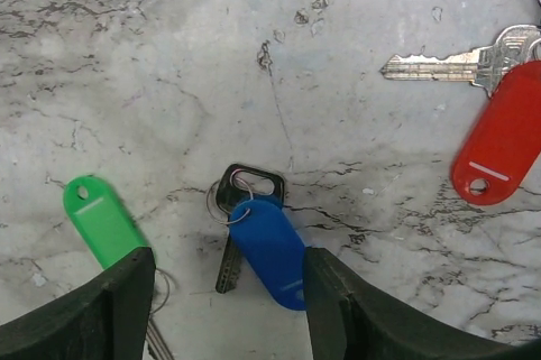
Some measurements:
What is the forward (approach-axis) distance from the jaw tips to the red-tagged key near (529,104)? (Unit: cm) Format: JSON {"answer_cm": 2.8}
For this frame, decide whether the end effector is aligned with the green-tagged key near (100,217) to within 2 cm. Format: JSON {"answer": false}
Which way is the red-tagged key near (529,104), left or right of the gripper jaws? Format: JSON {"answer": "right"}
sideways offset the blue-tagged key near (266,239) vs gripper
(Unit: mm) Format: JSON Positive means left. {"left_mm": -14}
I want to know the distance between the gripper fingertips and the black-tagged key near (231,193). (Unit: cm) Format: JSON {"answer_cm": 2.6}
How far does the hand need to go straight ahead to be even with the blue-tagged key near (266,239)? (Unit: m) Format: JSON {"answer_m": 0.011}
